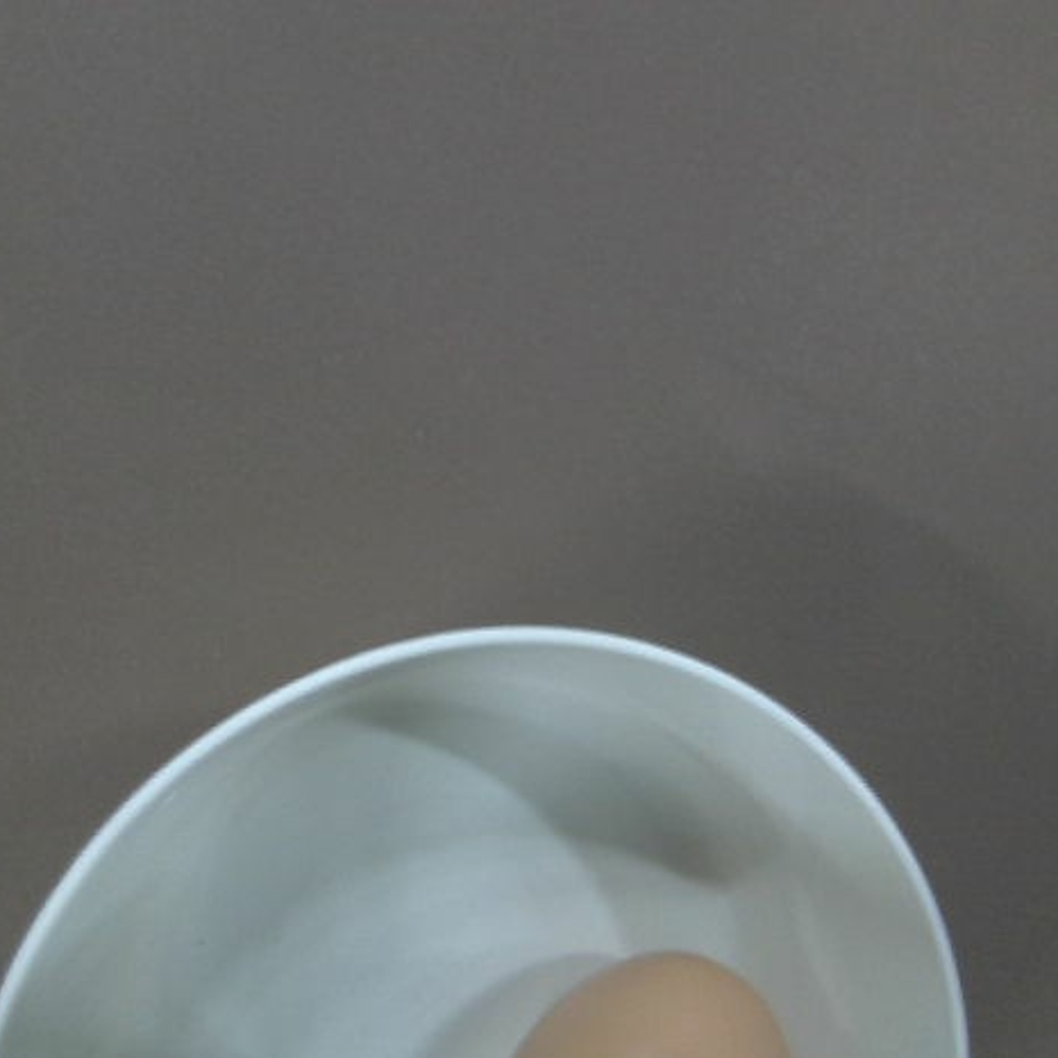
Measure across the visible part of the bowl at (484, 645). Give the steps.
Actual span: about 10.6 cm
Edges: (80, 858), (913, 858)
Apparent span = 913 - 80 = 833 px
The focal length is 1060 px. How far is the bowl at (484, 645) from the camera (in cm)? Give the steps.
Depth = focal length * actual span / apparent span = 1060 * 10.6 / 833 = 13.5 cm
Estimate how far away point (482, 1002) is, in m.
0.165
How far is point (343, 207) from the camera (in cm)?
16.4
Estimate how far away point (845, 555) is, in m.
0.180
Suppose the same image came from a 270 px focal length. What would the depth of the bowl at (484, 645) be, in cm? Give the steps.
Depth = focal length * actual span / apparent span = 270 * 10.6 / 833 = 3.4 cm
